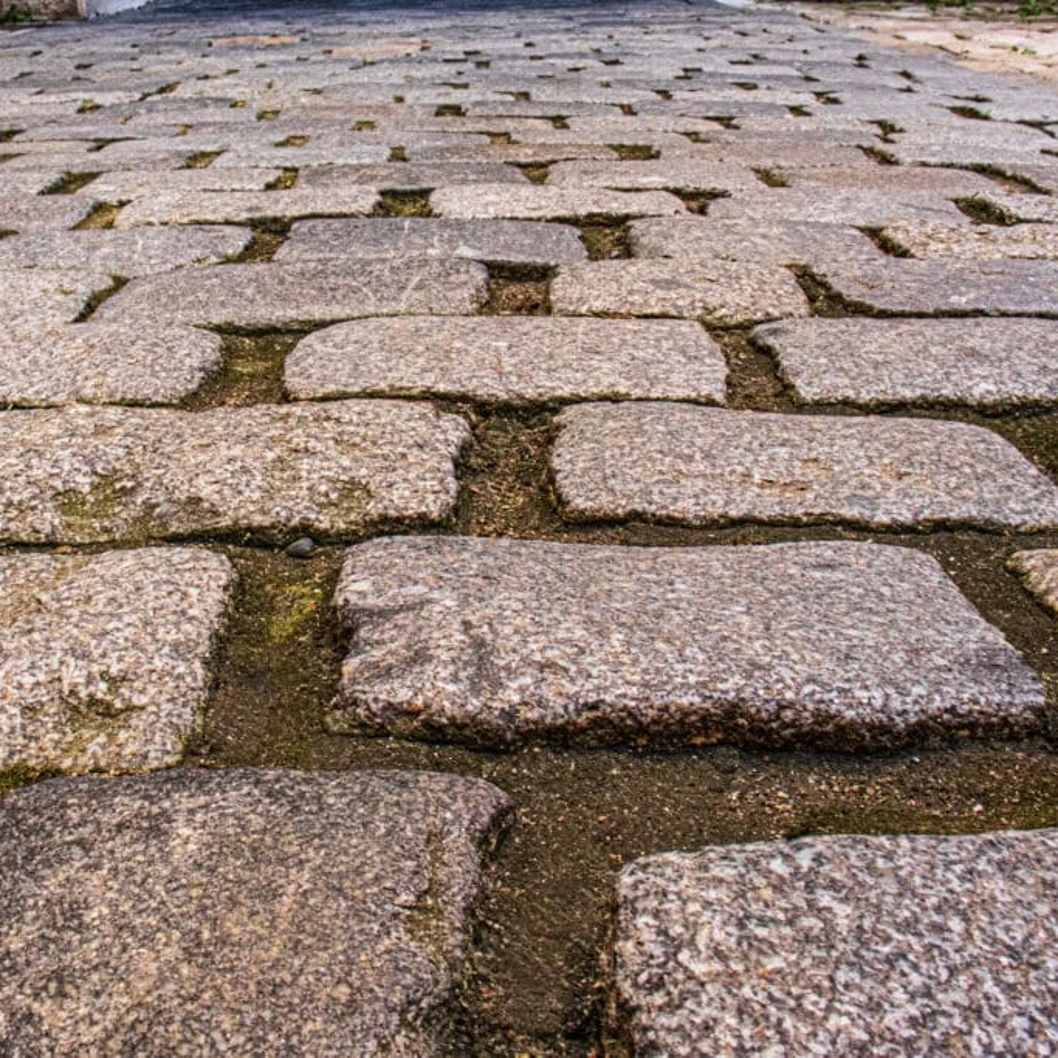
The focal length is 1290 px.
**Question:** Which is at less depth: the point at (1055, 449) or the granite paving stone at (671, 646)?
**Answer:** The granite paving stone at (671, 646).

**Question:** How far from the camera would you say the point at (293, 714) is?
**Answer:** Roughly 419 mm.

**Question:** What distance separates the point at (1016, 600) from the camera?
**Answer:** Roughly 464 mm.

